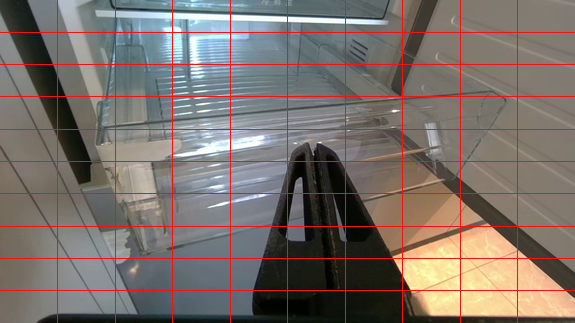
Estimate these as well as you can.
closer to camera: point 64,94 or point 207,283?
point 64,94
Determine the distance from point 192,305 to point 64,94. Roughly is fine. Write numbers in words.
fifty-five centimetres
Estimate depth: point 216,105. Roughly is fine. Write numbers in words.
fifty-one centimetres
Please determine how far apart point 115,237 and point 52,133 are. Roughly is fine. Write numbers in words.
twenty centimetres
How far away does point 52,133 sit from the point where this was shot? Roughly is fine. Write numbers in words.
forty-four centimetres
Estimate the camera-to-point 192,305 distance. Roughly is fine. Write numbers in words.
seventy-one centimetres
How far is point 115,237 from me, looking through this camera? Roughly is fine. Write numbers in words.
fifty centimetres
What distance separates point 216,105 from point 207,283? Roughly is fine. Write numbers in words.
forty-three centimetres
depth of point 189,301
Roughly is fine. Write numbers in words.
seventy-one centimetres
